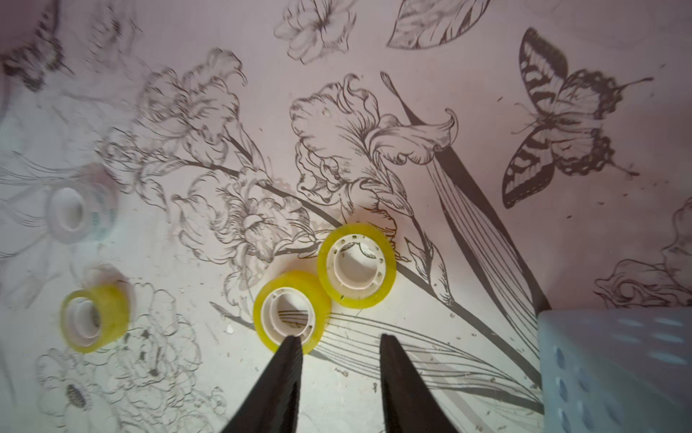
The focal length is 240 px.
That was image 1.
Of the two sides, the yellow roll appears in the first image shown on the left.
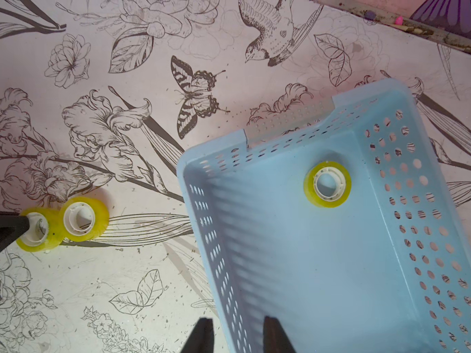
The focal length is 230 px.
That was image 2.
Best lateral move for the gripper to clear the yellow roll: left.
